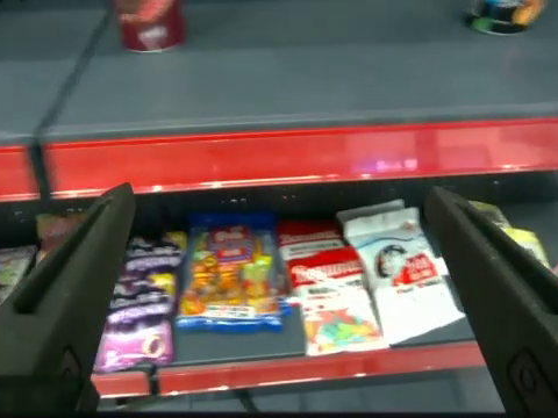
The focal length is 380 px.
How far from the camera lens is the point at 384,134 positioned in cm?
28.6

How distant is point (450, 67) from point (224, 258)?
17.82 inches

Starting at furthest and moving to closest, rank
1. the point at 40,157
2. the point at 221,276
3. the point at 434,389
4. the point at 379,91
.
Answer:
the point at 434,389 → the point at 221,276 → the point at 379,91 → the point at 40,157

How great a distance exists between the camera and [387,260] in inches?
25.92

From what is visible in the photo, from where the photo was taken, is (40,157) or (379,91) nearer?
(40,157)

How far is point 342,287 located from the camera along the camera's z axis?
62.6 centimetres

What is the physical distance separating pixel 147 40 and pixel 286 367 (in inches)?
19.09

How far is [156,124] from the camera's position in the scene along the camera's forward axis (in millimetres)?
275

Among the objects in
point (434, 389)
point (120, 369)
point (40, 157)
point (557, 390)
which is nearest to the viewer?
point (557, 390)

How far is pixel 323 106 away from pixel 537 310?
0.791ft

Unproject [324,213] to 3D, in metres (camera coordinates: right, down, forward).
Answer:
(0.092, 0.009, 0.786)

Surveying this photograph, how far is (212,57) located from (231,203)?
39.3 centimetres

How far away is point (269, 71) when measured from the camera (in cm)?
34.7

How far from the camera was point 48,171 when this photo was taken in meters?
0.272

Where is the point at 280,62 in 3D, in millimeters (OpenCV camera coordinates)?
(1, -138, 362)

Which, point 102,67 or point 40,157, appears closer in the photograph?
point 40,157

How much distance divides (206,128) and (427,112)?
0.166 metres

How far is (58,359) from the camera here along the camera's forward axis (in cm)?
7.2

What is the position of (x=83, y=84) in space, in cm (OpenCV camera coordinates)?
(-17.3, -11.1, 32.7)

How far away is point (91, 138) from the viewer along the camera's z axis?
0.880 feet

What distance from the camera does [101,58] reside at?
14.47 inches

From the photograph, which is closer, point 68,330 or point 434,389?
point 68,330

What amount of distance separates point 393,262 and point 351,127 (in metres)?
0.425
